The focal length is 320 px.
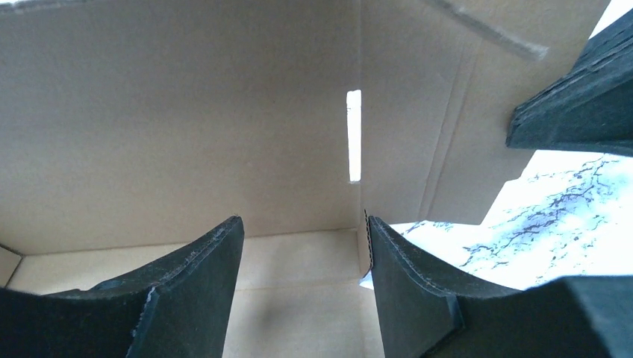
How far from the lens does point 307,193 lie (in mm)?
150

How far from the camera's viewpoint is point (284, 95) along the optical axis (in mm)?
105

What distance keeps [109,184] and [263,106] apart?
8.2cm

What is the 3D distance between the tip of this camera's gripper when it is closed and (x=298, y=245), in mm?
32

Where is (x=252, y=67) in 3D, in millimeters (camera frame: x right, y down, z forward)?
(-20, -34, 96)

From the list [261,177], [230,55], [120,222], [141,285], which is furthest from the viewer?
[120,222]

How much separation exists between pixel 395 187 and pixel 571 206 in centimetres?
12.3

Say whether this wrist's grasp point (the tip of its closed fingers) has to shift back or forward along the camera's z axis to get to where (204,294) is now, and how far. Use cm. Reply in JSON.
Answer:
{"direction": "back", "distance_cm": 5.3}

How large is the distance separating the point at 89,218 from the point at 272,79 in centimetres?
12.6

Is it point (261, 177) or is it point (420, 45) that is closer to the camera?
point (420, 45)

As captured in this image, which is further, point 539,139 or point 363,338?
point 363,338

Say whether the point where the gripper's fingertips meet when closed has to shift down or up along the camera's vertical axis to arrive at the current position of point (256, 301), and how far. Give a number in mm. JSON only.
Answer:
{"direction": "down", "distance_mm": 42}

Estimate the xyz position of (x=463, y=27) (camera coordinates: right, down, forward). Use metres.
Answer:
(0.040, -0.043, 0.089)

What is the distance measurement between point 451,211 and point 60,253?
22.1 centimetres

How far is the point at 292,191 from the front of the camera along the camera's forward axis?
14.8cm

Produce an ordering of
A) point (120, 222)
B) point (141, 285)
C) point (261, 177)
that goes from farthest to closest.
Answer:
point (120, 222), point (261, 177), point (141, 285)

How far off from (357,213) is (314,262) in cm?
3.5

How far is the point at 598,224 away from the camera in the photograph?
0.18 meters

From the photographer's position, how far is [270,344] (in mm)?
155

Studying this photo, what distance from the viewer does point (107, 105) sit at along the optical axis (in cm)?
10.5

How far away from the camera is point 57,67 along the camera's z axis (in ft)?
0.31

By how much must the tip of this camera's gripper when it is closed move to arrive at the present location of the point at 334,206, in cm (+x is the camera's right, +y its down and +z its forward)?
(1.4, -0.7, 1.1)

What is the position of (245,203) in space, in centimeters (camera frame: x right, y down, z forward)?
(-3.6, 1.0, 15.5)

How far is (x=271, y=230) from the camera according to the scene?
177 mm

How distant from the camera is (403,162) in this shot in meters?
0.13

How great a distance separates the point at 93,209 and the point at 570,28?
0.20 m
